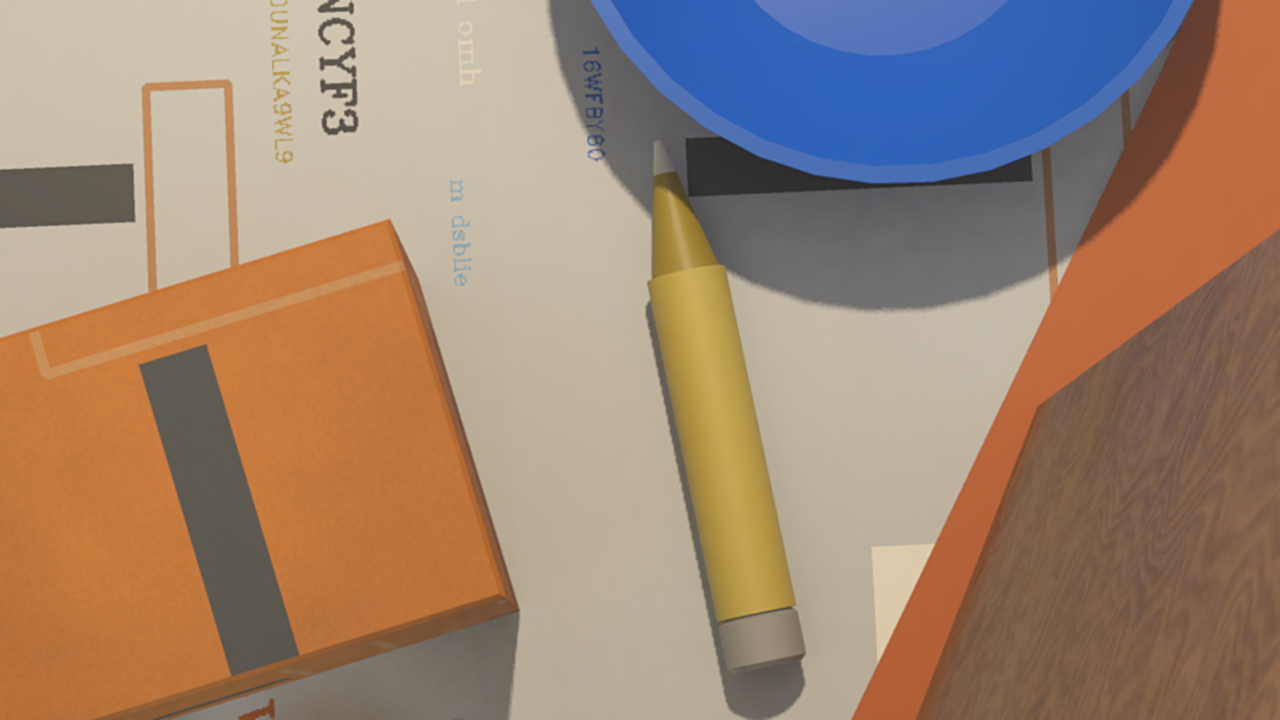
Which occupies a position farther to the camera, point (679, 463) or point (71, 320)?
point (679, 463)

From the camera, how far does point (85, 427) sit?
56.4 centimetres

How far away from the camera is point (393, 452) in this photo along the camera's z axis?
564mm

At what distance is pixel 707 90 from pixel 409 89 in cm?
5.9

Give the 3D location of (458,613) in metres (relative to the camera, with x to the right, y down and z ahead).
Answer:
(-0.029, 0.040, 0.569)

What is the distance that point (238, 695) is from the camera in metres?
0.627

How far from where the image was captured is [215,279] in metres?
0.566

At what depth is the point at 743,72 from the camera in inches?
25.14

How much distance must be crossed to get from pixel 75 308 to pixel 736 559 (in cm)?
12.8

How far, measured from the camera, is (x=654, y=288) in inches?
25.11

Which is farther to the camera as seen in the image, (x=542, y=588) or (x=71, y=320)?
(x=542, y=588)

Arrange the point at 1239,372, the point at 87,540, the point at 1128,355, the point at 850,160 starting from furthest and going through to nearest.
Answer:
1. the point at 850,160
2. the point at 87,540
3. the point at 1128,355
4. the point at 1239,372

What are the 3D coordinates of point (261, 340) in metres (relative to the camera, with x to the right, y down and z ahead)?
(-0.060, -0.003, 0.565)

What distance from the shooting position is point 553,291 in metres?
0.649

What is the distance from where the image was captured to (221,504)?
0.563 meters

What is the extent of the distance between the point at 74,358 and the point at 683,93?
120mm

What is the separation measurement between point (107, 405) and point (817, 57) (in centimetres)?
15.5
